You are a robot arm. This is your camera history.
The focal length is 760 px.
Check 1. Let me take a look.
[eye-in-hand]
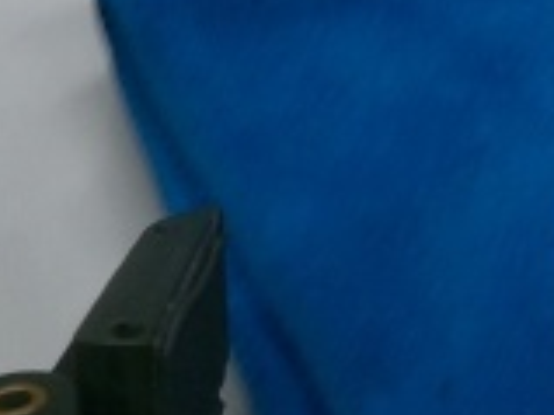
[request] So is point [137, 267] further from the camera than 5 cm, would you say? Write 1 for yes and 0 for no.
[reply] 1
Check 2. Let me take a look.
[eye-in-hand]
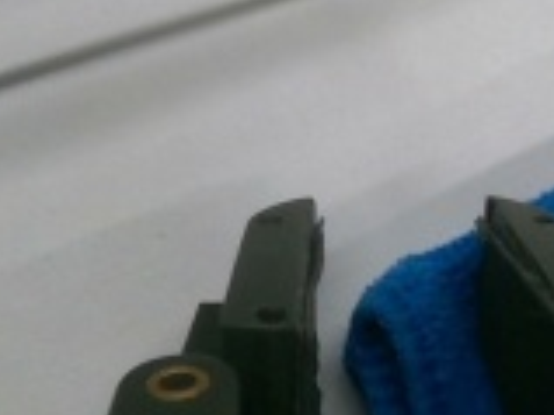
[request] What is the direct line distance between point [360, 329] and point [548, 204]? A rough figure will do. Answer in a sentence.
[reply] Measured in 3D, the distance from point [360, 329] to point [548, 204] is 3 cm.
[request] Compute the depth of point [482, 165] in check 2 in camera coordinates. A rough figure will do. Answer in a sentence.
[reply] Point [482, 165] in check 2 lies at roughly 13 cm from the camera.
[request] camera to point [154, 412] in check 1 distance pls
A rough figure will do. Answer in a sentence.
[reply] The camera's distance to point [154, 412] in check 1 comes out to 7 cm.
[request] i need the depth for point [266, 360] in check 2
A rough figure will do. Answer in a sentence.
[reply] Seen from the camera, point [266, 360] in check 2 lies at a depth of 7 cm.
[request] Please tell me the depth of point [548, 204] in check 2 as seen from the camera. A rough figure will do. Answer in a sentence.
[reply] Measured from the camera, point [548, 204] in check 2 is 10 cm away.
